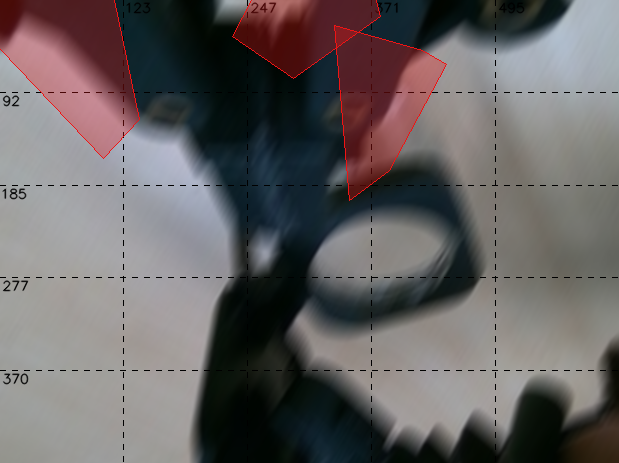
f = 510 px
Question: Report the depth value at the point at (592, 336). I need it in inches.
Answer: Estimated at 16.1 inches.

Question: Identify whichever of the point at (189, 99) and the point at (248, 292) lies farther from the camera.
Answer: The point at (248, 292) is further away.

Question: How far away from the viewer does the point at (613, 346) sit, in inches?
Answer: Roughly 10.3 inches from the viewpoint.

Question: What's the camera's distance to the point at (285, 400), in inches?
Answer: Estimated at 7.3 inches.

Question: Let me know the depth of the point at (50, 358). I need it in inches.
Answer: The point at (50, 358) sits about 14.4 inches away.

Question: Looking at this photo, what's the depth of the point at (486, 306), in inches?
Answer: 14.5 inches.

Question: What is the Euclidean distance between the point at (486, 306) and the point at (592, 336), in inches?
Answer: About 4.5 inches apart.

